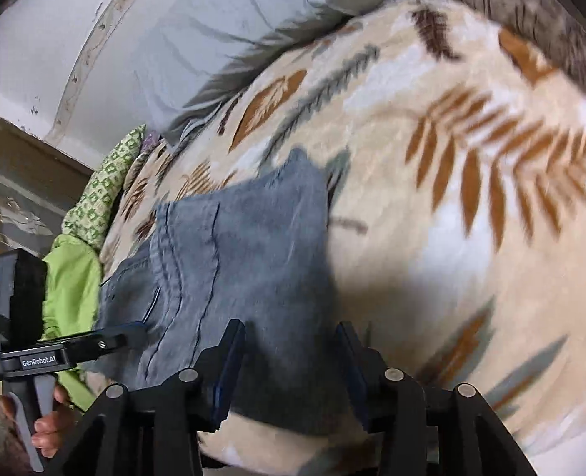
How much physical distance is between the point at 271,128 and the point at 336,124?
11.1 cm

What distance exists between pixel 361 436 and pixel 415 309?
0.242ft

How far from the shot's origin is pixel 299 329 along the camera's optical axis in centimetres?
13.1

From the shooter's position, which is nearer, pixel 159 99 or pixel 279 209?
pixel 279 209

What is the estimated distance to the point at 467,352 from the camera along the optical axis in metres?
0.091

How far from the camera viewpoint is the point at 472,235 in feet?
0.357

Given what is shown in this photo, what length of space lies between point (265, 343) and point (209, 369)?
5.6 centimetres

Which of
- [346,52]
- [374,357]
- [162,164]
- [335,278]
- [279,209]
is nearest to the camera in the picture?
[374,357]

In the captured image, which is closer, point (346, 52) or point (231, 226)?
point (231, 226)

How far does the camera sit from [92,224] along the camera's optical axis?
64.4 cm

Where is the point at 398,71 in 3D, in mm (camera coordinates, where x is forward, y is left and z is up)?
(207, -109, 174)

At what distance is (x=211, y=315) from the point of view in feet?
0.538

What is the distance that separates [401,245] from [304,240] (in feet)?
0.191

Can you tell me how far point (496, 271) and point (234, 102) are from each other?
0.506 meters

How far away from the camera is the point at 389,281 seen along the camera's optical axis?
0.429 feet

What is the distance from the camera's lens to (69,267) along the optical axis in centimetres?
50.5

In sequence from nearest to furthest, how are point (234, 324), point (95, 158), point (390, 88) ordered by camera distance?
1. point (234, 324)
2. point (390, 88)
3. point (95, 158)

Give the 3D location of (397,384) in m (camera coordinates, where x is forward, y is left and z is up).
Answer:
(0.067, -0.034, -0.046)

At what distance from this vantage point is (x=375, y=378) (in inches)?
2.88

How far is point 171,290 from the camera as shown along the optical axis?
20.3 centimetres

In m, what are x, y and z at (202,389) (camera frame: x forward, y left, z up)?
(0.069, 0.029, -0.049)

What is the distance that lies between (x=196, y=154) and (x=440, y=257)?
1.496 ft
